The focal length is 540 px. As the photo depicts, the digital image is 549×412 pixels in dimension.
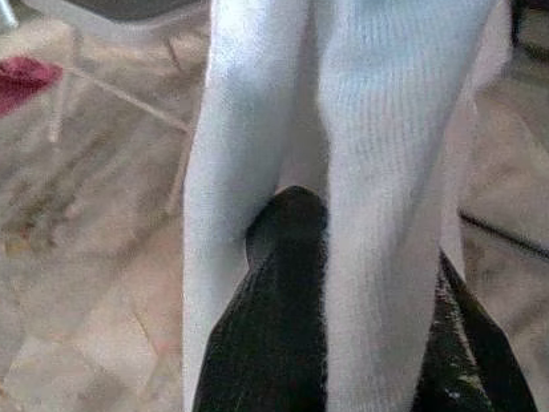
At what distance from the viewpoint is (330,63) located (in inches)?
2.46

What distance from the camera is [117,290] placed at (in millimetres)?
972

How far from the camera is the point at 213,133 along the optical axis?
0.275ft

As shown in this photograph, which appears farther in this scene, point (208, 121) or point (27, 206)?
point (27, 206)

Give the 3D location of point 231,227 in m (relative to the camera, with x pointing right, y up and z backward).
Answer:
(-0.007, -0.004, -0.093)

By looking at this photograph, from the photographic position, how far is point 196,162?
90mm

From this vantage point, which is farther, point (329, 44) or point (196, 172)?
point (196, 172)

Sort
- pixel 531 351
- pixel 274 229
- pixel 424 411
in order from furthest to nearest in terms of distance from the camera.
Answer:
pixel 531 351 → pixel 274 229 → pixel 424 411

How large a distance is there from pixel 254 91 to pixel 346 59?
0.02 metres

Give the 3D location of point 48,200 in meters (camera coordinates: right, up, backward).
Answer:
(-0.466, 0.012, -1.128)

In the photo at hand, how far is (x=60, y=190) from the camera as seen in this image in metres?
1.15

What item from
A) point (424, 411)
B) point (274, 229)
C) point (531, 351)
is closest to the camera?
point (424, 411)

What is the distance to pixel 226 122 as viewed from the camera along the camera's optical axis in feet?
0.27

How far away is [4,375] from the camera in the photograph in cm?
86.5

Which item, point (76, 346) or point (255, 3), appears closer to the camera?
point (255, 3)

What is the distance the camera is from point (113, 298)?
3.155 ft

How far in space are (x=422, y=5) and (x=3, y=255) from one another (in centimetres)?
110.8

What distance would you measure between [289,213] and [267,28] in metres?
0.03

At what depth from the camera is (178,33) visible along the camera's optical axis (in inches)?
36.60

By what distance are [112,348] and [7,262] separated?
0.29 meters

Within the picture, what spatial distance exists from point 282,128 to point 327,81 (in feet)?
0.07

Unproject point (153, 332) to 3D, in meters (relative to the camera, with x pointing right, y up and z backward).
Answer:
(-0.204, -0.214, -0.918)
